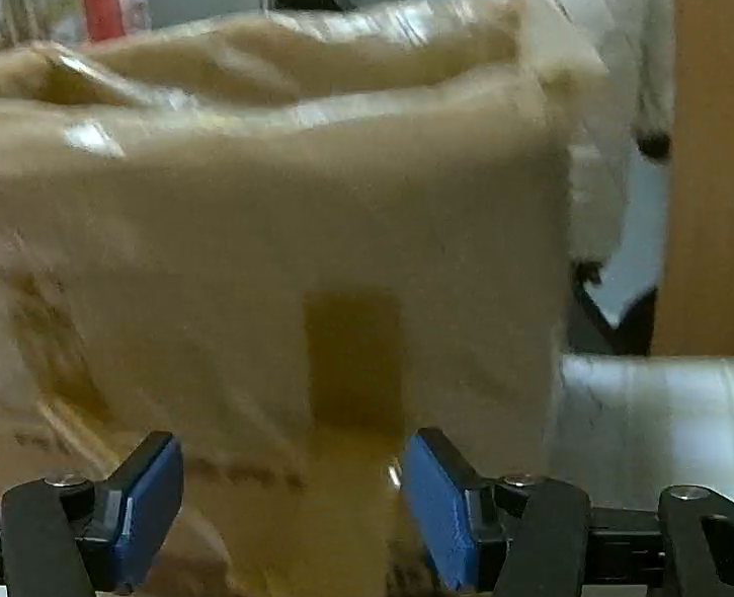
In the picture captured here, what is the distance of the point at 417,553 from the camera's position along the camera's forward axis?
0.265 metres

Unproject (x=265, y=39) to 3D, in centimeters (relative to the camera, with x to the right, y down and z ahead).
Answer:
(-5.4, -14.0, 39.0)

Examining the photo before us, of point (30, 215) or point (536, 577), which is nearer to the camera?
point (536, 577)

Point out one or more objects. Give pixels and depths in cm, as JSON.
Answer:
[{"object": "box", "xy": [210, 250], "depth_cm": 21.5}]

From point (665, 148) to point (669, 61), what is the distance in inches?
4.26

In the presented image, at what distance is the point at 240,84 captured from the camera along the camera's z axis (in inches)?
15.78

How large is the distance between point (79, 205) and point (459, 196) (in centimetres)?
11.4

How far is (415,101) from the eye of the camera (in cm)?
18.6

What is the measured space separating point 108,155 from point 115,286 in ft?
0.151

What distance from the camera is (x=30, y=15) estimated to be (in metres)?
1.004

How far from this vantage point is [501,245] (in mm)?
197

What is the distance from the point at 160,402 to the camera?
25.3cm

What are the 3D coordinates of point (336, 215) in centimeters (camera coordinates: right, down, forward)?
(-0.8, -2.2, 20.0)

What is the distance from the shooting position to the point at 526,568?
0.076 m

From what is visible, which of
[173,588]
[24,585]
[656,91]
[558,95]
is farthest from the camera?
[656,91]

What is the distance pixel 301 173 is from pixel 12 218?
10.4 cm

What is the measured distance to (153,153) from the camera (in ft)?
0.658

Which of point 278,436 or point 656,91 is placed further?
point 656,91
